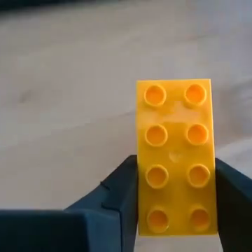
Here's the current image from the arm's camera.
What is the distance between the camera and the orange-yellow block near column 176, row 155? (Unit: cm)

8.7

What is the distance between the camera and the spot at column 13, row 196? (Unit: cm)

15.0

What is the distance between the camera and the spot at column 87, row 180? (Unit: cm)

15.5

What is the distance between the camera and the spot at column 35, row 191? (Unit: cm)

15.2

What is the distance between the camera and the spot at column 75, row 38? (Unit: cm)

17.3

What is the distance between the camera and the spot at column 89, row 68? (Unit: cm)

16.9

